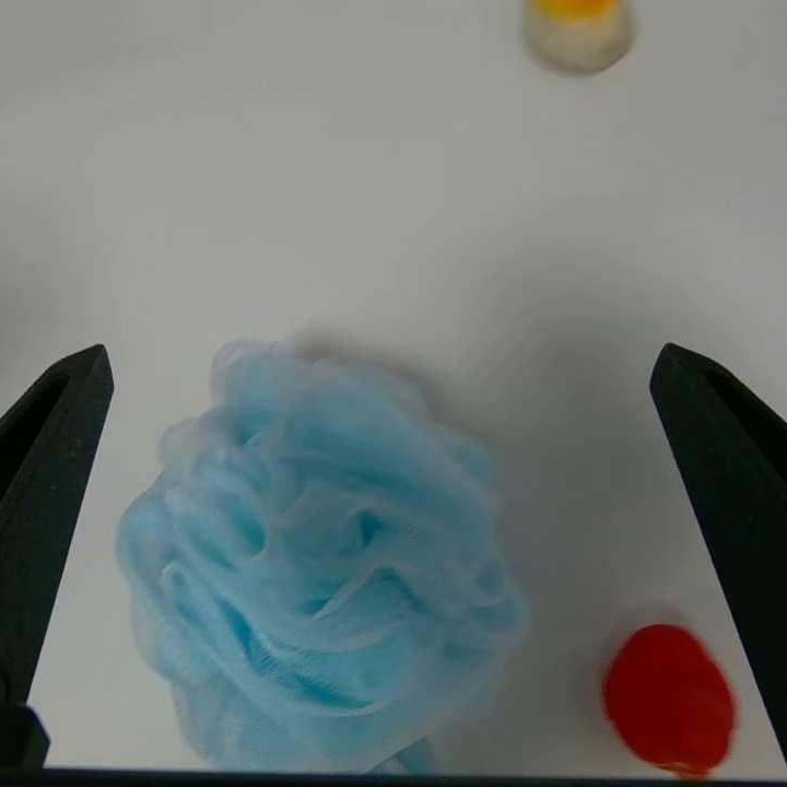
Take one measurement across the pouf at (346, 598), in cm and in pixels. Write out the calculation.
Actual span ≈ 12.4 cm
Endpoints: (158, 477), (481, 685)
Apparent span = √((481 − 158)² + (685 − 477)²) = 384 px
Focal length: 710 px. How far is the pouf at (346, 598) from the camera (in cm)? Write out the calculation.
Depth = focal length × actual span ÷ apparent span = 710 × 12.4 ÷ 384 = 22.9 cm
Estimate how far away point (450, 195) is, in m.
0.38
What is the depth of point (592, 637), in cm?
29.1
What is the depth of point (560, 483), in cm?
31.7
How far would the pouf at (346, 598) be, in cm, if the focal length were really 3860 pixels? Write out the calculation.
Depth = focal length × actual span ÷ apparent span = 3860 × 12.4 ÷ 384 = 124.6 cm
